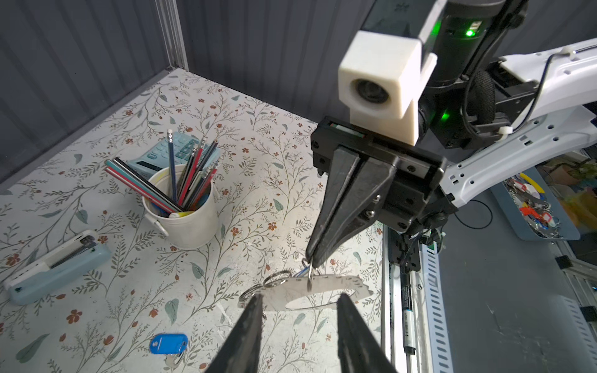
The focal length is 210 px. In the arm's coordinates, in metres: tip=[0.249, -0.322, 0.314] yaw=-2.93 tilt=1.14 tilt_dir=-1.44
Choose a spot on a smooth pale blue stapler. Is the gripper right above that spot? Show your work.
Smooth pale blue stapler: at (79, 255)
Where the gripper would land: (262, 346)
Error right in the image: about -0.285 m
Error up in the image: about 0.102 m
Image right, in the arm's axes = (cos(yaw), sin(yaw)) = (cos(-2.93), sin(-2.93)) = (-0.978, -0.210)
Image up, in the arm's axes = (-sin(yaw), cos(yaw)) = (0.210, -0.978)
Move = error right * image right + error up * image up = -0.285 * (-0.978, -0.210) + 0.102 * (0.210, -0.978) = (0.300, -0.040) m
Target = tip + move = (0.249, -0.322) + (0.300, -0.040) = (0.549, -0.362) m
Distance to move = sqrt(0.300^2 + (-0.040)^2) = 0.303 m
Lined up (within 0.02 m)? 0.303 >= 0.02, so no
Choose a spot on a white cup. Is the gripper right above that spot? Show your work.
White cup: at (189, 231)
Where the gripper would land: (262, 346)
Error right in the image: about -0.130 m
Error up in the image: about 0.134 m
Image right, in the arm's axes = (cos(yaw), sin(yaw)) = (cos(-2.93), sin(-2.93)) = (-0.978, -0.210)
Image up, in the arm's axes = (-sin(yaw), cos(yaw)) = (0.210, -0.978)
Move = error right * image right + error up * image up = -0.130 * (-0.978, -0.210) + 0.134 * (0.210, -0.978) = (0.155, -0.104) m
Target = tip + move = (0.249, -0.322) + (0.155, -0.104) = (0.404, -0.426) m
Distance to move = sqrt(0.155^2 + (-0.104)^2) = 0.187 m
Lined up (within 0.02 m)? 0.187 >= 0.02, so no
